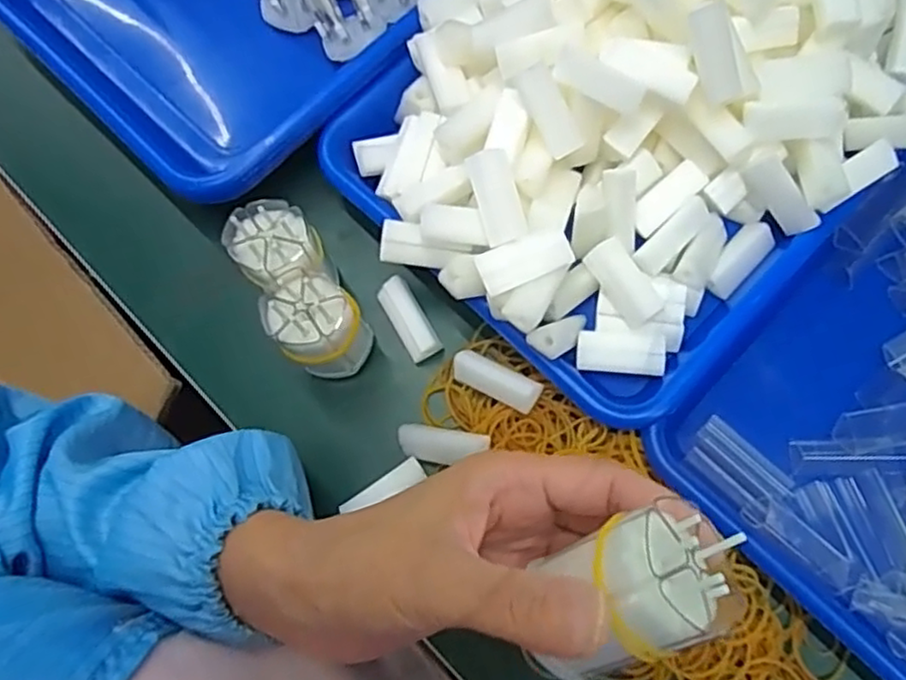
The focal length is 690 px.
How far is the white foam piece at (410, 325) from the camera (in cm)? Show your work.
Endpoints: (385, 280), (432, 360)
True size ≈ 5.0 cm
Size in pixels = √((432 - 385)² + (360 - 280)²) = 93 px
Distance = focal length × true size / size in pixels = 690 × 5.0 / 93 = 37.1 cm
